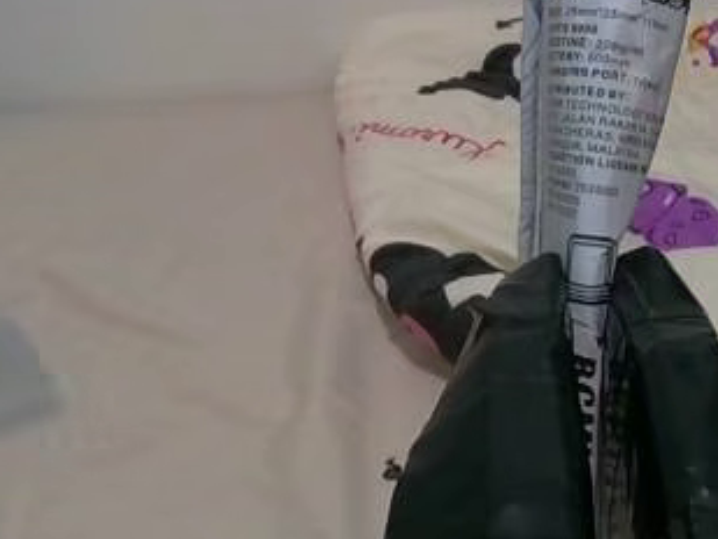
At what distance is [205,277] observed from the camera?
78.9cm

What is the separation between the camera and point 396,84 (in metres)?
0.961

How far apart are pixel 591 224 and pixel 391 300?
0.579 metres

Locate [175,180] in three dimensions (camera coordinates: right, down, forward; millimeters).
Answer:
(-171, -86, 918)

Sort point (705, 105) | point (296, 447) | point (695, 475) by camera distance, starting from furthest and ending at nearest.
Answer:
1. point (705, 105)
2. point (296, 447)
3. point (695, 475)

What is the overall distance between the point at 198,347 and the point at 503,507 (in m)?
0.663

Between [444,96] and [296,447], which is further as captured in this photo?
[444,96]

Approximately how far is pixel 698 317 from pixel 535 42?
36 millimetres

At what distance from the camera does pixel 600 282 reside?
98 millimetres

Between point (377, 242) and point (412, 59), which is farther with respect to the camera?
point (412, 59)

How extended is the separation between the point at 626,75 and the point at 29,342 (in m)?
0.696

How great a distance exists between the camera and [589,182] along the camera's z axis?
0.097 m

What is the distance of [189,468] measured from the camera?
61.9cm

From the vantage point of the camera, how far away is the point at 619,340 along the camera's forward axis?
0.299 ft

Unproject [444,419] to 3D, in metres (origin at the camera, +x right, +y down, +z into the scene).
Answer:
(0.007, 0.012, 0.081)

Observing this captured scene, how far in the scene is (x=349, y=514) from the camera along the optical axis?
0.577 meters

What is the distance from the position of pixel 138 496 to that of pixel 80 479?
41 millimetres

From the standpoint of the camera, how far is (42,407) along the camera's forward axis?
675 millimetres

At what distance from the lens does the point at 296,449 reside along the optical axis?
2.043ft

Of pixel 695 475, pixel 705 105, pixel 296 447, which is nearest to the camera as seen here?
pixel 695 475

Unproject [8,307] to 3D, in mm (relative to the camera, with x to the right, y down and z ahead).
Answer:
(-268, 27, 775)

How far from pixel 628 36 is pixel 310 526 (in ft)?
1.679

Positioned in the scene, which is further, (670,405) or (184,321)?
(184,321)
